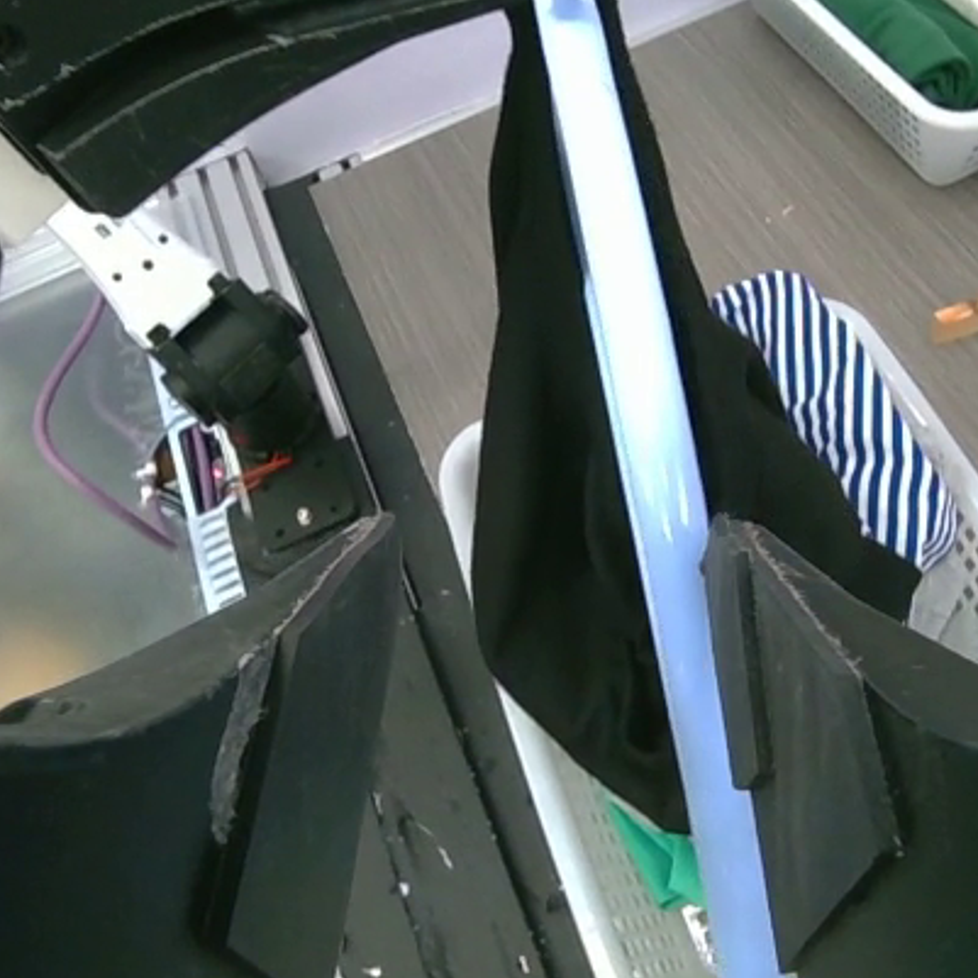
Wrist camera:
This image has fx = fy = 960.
> Is the blue bar left of the claw? Answer yes or no.
no
> Does the blue-striped cloth at pixel (x=840, y=406) appear to the right of the jaws? Answer yes or no.
yes
> With respect to the blue-striped cloth at pixel (x=840, y=406), where is the blue bar in depth from the camera: closer or farther?
closer
